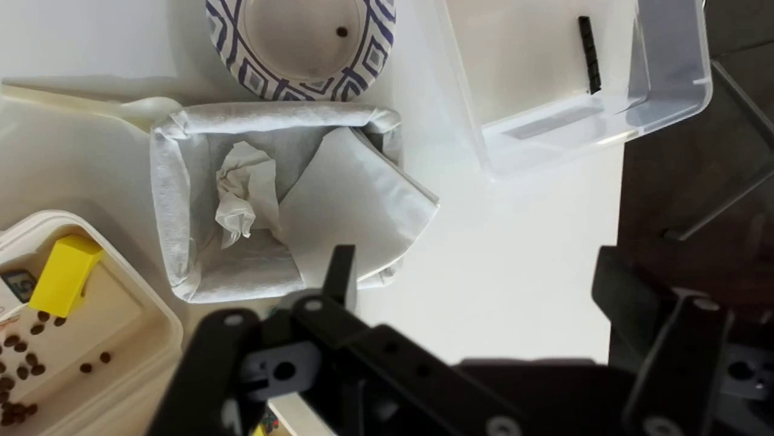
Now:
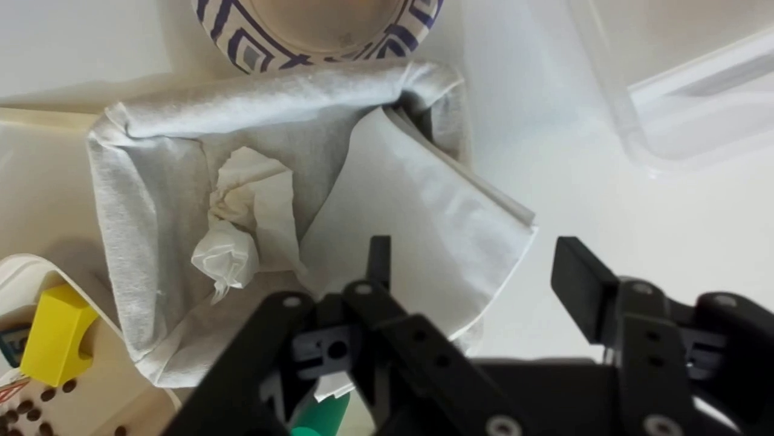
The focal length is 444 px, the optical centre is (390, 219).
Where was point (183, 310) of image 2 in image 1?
[196, 253]
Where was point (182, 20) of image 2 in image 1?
[188, 38]
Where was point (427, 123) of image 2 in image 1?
[377, 141]
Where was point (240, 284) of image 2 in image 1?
[249, 235]
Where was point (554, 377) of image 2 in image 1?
on the gripper
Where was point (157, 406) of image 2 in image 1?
[141, 334]
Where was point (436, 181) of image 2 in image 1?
[384, 176]
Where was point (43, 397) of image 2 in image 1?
[33, 331]
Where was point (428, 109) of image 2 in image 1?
[380, 134]
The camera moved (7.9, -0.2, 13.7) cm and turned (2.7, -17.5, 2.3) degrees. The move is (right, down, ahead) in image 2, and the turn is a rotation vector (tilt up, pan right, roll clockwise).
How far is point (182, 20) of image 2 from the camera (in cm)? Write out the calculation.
In image 1: (188, 38)
Lens distortion: small
Without the rotation = (188, 38) rotated by (-2.7, 17.5, -2.3) degrees = (332, 81)
Disparity in x = 332 - 182 = 150 px
Pixels from centre = 332 - 390 = -58 px
Depth = (focal length · move right - pixels from centre · move ahead) / disparity = (444 · 7.9 - (-58) · 13.7) / 150 = (3507.6 - (-794.6)) / 150 = 4302.2 / 150 = 28.7 cm
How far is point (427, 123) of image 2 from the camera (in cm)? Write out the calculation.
In image 1: (377, 141)
Lens distortion: small
Without the rotation = (377, 141) rotated by (-2.7, 17.5, -2.3) degrees = (513, 158)
Disparity in x = 513 - 427 = 86 px
Pixels from centre = 513 - 390 = 123 px
Depth = (focal length · move right - pixels from centre · move ahead) / disparity = (444 · 7.9 - 123 · 13.7) / 86 = (3507.6 - 1685.1) / 86 = 1822.5 / 86 = 21.2 cm
